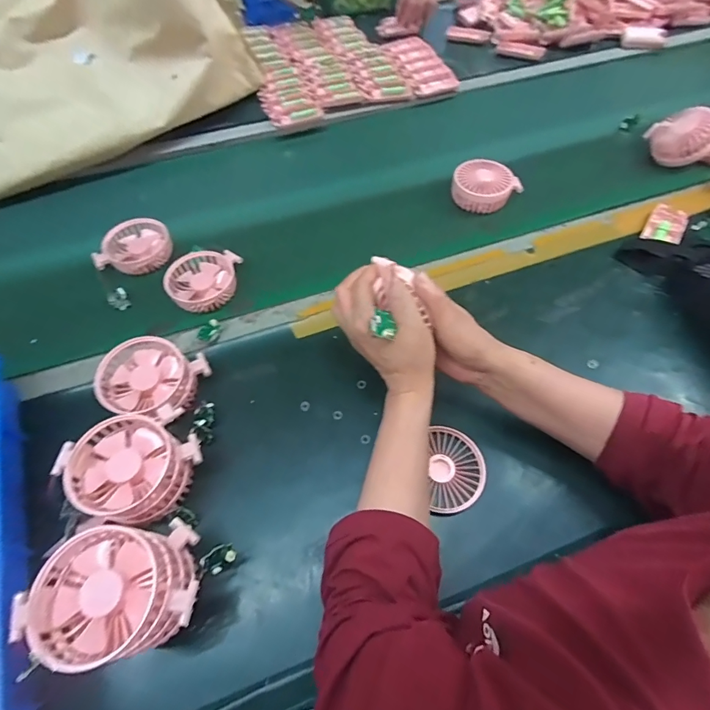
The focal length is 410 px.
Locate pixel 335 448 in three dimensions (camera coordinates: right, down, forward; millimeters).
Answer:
(-21, 103, 457)

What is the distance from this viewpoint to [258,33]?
949mm

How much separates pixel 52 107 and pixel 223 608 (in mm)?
842

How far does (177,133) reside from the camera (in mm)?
756

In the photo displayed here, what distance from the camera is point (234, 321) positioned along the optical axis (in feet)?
1.768

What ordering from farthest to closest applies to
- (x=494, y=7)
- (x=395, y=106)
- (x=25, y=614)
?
(x=494, y=7) > (x=395, y=106) > (x=25, y=614)

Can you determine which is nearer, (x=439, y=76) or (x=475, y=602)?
(x=475, y=602)

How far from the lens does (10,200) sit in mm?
693

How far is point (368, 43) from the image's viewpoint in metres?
0.916

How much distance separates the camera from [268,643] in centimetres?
36.9

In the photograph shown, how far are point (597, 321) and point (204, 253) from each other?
0.534 metres

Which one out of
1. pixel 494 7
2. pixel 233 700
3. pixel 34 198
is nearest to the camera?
pixel 233 700

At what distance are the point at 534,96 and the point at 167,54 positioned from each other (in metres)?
0.703

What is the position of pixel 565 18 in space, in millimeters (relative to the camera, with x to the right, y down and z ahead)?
(461, -736, 902)

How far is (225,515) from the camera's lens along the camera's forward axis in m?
0.422

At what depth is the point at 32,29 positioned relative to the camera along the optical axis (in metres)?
0.739

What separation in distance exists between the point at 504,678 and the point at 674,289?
0.553m

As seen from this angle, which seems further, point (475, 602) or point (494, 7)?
point (494, 7)

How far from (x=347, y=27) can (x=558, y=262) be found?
806 millimetres

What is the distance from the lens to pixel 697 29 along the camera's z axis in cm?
91.4

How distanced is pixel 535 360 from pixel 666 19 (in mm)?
1042

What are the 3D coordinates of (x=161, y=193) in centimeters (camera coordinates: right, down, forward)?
(-32.4, -26.9, 69.0)

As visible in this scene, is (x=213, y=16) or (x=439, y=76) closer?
(x=213, y=16)
